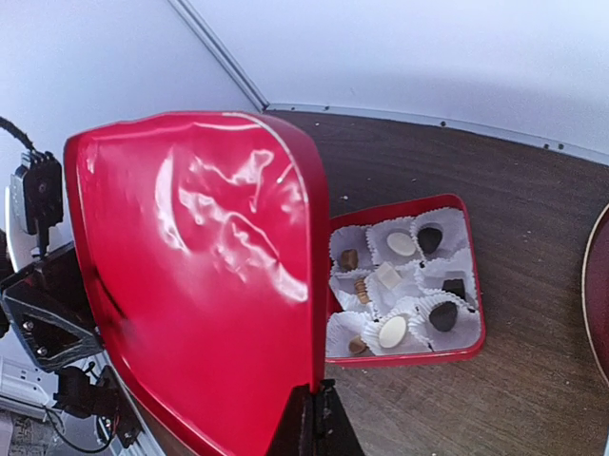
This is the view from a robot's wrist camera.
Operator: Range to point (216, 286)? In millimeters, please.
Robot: Roughly 124 mm.
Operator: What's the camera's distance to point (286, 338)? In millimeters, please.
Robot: Roughly 107 mm.
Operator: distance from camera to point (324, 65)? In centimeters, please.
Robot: Roughly 56.8 cm.
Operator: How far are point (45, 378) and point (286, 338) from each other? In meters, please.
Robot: Roughly 0.558 m.
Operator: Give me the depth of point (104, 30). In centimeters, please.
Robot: Roughly 47.8 cm.
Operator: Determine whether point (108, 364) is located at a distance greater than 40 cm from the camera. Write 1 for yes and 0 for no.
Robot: 1
